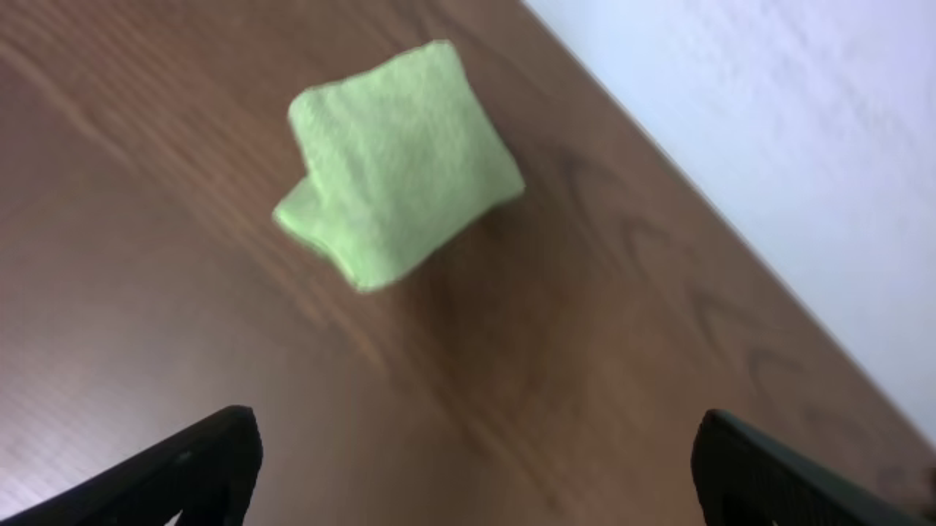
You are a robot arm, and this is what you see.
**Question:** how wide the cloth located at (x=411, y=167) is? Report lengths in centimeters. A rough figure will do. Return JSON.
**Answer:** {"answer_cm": 17}

